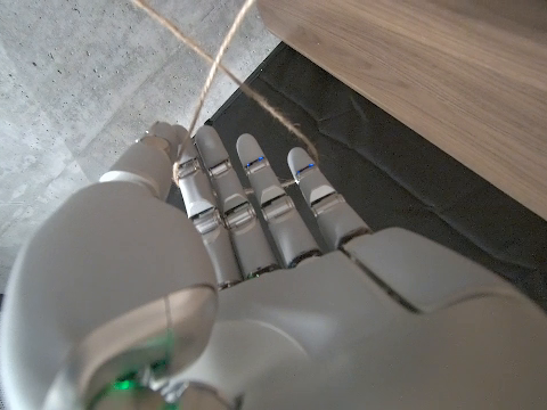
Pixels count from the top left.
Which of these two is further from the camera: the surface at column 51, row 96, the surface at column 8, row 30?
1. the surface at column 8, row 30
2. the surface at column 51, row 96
2
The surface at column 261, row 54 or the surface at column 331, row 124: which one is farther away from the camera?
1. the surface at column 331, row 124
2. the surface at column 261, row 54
2
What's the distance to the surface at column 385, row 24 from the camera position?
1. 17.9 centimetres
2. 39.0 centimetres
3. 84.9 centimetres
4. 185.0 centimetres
2
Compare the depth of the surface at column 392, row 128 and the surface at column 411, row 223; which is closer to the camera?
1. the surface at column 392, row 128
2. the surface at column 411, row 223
2
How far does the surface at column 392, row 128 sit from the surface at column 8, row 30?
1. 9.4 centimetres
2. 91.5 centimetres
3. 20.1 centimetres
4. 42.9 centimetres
2
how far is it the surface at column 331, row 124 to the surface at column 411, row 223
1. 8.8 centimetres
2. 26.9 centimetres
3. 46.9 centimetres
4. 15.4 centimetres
2
